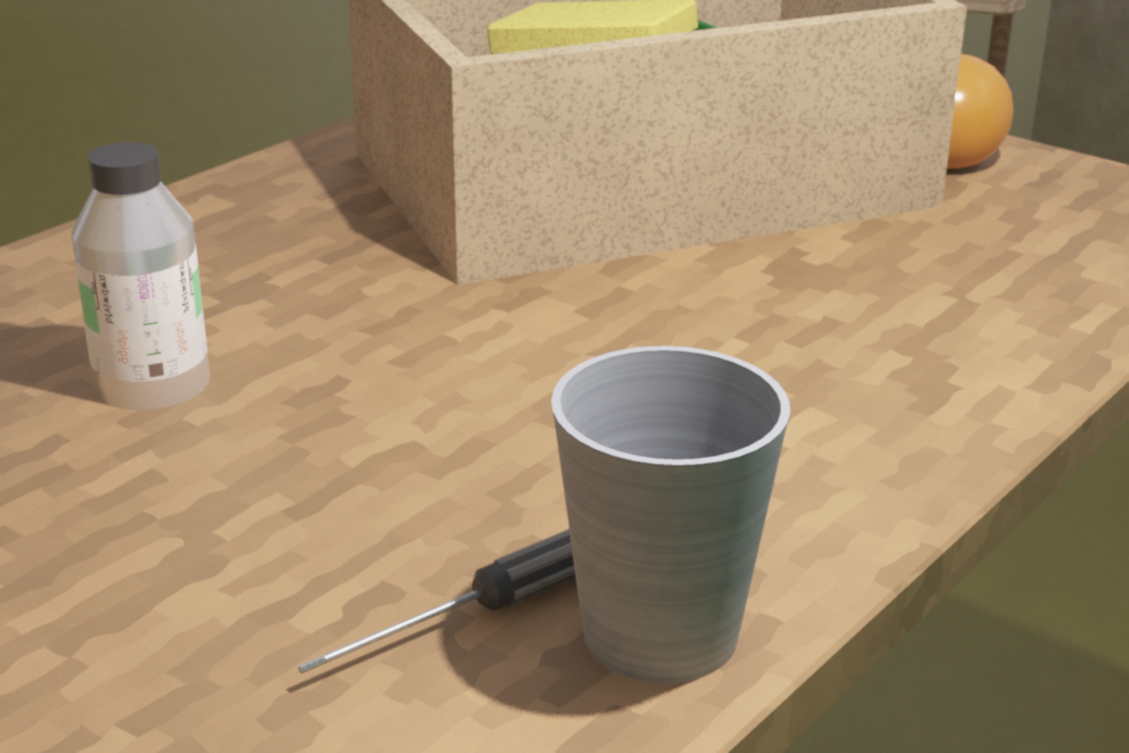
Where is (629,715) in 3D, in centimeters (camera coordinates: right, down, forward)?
(2.3, 11.9, 59.2)

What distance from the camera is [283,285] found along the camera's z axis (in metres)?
0.89

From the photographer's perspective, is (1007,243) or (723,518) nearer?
(723,518)

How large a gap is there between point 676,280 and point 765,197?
8.3 centimetres

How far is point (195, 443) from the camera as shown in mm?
752

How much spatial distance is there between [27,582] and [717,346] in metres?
0.35

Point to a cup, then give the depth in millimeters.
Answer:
(666, 515), 561 millimeters

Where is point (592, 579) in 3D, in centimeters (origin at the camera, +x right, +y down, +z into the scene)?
(1.0, 7.2, 59.5)

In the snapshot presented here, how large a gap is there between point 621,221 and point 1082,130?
2.01 meters

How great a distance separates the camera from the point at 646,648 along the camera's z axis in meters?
0.60

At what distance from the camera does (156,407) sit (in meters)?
0.78

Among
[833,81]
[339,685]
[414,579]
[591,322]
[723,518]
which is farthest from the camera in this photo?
[833,81]

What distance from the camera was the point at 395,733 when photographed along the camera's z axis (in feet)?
1.91

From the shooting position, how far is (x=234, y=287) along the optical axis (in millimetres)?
891

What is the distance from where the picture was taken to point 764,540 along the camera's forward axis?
68.8cm

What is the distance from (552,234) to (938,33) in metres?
0.24

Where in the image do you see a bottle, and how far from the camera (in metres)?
[138, 284], 0.747 metres

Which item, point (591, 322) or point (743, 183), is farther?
point (743, 183)

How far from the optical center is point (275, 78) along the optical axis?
3.59 metres
